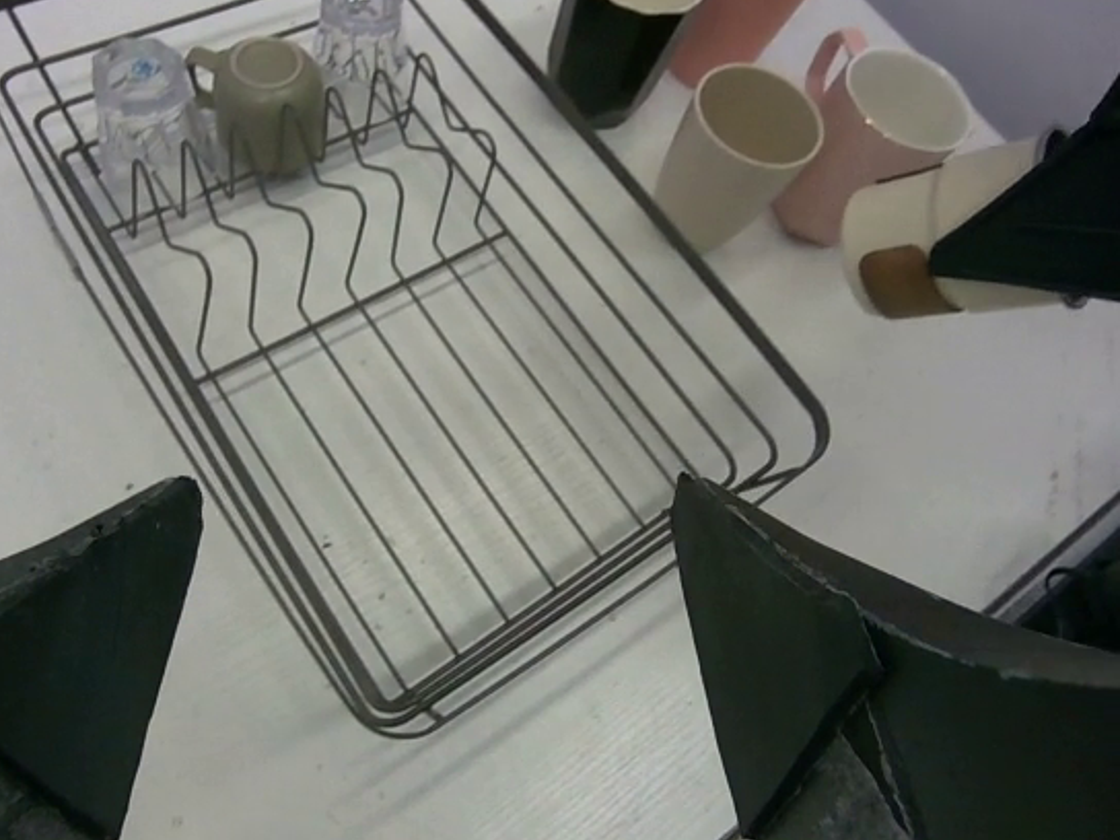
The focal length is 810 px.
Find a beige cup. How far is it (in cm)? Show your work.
Position in the image: (752, 130)
Endpoints: (686, 112), (775, 194)
Size in the image = sqrt((775 - 686)^2 + (194 - 112)^2) = 121 px
Physical size: about 7.0 cm
Distance from the camera = focal length * physical size / size in the image = 810 * 7.0 / 121 = 46.9 cm
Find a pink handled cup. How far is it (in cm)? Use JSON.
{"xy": [894, 110], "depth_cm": 50.1}
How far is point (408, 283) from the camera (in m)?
0.491
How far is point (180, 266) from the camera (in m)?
0.469
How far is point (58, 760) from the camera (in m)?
0.099
